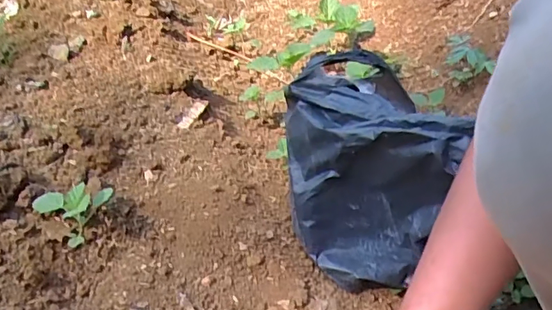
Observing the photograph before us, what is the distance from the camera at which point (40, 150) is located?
59.3cm

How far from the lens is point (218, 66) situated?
0.932 m

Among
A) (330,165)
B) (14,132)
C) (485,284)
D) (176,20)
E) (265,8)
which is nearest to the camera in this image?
(485,284)

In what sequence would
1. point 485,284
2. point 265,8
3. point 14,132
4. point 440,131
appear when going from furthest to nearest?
point 265,8 > point 14,132 > point 440,131 > point 485,284

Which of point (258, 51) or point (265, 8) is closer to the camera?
point (258, 51)

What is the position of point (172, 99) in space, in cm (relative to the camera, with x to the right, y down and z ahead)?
(-15.0, -8.0, 70.1)

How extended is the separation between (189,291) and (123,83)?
0.368 m

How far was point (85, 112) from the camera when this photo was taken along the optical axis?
2.201 feet

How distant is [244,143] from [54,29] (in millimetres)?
494

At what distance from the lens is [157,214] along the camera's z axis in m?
0.535

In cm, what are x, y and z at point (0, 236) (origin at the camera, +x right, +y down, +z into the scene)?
(-27.9, 8.3, 49.0)

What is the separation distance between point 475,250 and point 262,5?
104.4cm

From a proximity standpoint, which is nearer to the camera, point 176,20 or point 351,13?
point 351,13

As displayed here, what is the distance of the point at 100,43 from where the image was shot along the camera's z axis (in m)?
0.832

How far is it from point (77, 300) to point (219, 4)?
975mm

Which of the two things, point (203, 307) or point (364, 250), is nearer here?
point (203, 307)

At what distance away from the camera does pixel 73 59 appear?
804 mm

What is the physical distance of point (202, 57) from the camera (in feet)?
3.031

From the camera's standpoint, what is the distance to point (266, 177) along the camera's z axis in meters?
0.644

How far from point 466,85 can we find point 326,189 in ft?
1.089

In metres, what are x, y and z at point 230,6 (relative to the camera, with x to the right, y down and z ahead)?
(-0.120, -0.395, 1.290)

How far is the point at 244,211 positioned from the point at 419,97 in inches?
12.80

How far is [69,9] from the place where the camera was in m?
0.978
